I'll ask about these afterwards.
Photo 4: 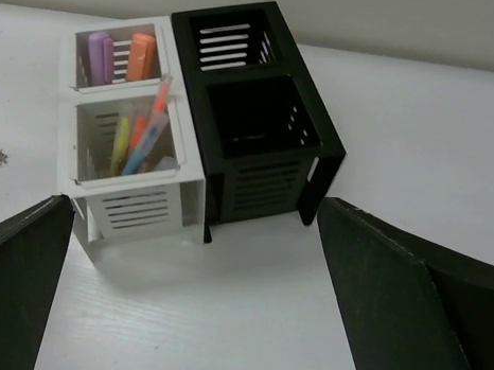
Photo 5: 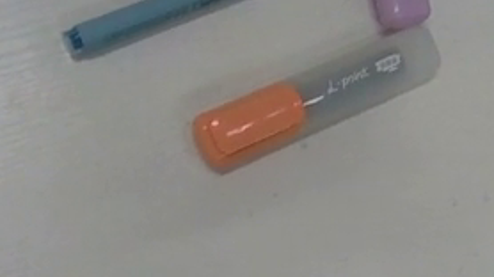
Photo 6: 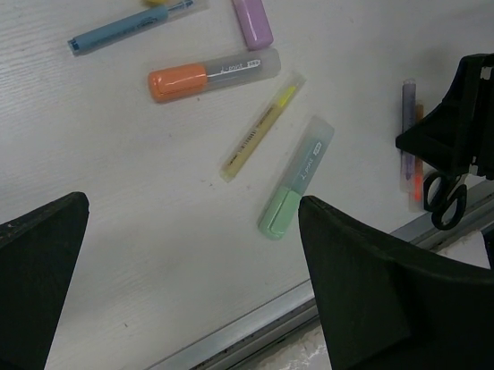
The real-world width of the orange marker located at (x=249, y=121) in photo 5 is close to 0.025 metres.
